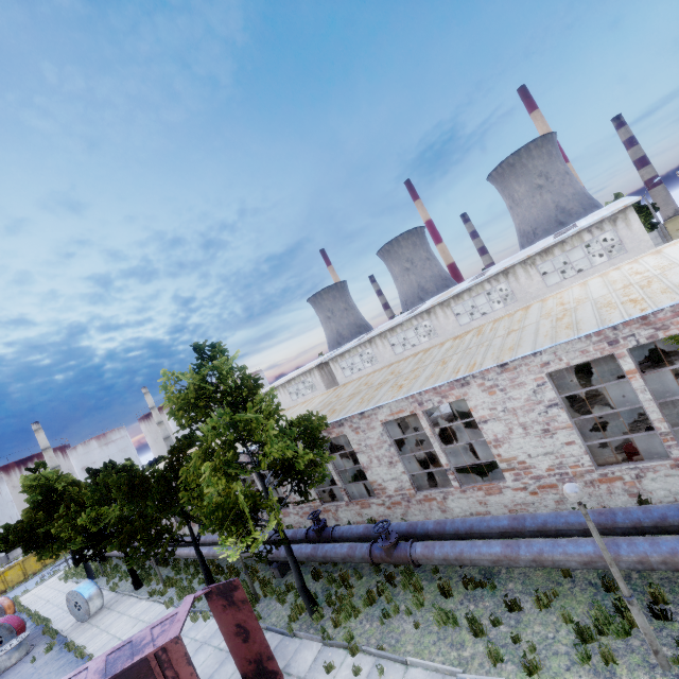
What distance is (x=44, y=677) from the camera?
16359 millimetres

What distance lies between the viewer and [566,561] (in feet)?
25.0

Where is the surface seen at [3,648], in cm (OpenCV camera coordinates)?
(-1997, 1839, 2019)

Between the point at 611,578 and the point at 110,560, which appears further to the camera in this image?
the point at 110,560

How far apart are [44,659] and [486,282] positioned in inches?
1539

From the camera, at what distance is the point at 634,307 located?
890cm

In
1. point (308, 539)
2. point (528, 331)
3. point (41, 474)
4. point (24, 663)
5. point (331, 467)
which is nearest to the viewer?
point (528, 331)

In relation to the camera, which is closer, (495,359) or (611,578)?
(611,578)

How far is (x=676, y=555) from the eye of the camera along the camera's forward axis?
21.2 ft

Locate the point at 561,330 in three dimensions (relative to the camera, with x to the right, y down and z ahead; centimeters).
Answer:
(666, -27, 1018)

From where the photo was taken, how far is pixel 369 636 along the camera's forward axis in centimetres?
957

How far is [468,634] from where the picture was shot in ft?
26.9

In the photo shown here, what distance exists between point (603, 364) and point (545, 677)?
16.2 metres

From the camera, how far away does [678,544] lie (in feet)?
21.4

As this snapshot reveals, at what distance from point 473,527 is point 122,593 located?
24.1 meters

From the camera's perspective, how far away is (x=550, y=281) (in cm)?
4197

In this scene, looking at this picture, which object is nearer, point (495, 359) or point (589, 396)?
point (495, 359)

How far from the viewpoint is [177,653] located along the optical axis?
8.12 metres

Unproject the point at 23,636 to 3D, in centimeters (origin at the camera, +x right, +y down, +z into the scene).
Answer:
(-1915, 1799, 2059)

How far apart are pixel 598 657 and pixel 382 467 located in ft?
27.7

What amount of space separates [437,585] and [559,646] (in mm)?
3226

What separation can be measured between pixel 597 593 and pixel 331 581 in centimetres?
852

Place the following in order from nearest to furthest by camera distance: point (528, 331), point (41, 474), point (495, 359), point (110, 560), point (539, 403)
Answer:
point (539, 403) → point (495, 359) → point (528, 331) → point (110, 560) → point (41, 474)
